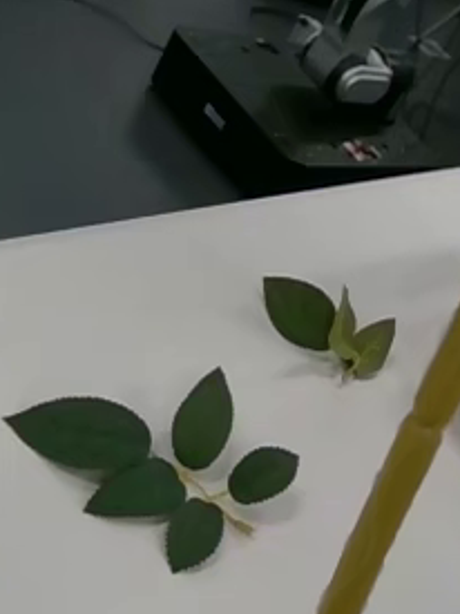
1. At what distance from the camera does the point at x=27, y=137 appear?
around 6.8ft
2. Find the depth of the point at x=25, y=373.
around 1.6ft
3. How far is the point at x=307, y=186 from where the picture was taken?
around 7.4ft
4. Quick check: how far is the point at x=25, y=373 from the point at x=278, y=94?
around 6.7ft
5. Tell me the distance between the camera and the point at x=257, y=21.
around 10.8ft
